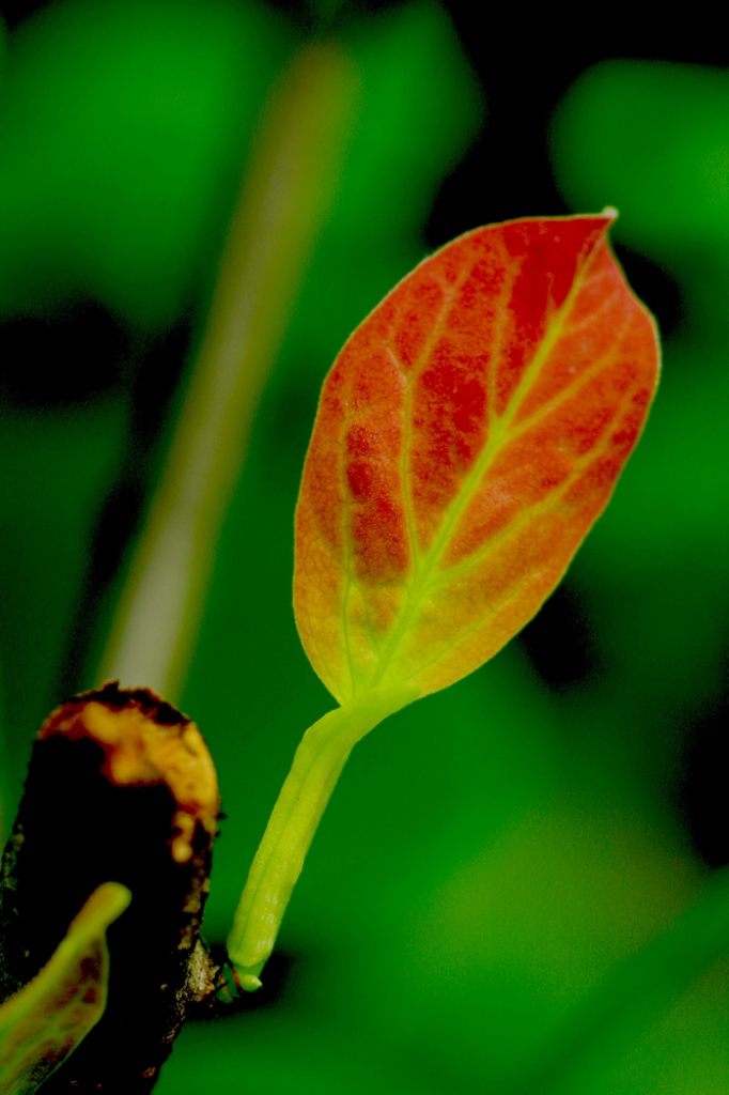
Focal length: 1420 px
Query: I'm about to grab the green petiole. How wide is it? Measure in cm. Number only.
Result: 0.2
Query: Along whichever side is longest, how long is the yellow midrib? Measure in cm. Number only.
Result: 2.5
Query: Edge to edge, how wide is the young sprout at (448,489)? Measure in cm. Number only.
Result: 1.4
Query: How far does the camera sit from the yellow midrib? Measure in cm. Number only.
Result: 7.1
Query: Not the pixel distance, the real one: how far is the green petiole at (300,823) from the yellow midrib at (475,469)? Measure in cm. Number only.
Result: 2.0
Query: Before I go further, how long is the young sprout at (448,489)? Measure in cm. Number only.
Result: 4.3
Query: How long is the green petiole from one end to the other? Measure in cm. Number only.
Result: 1.6
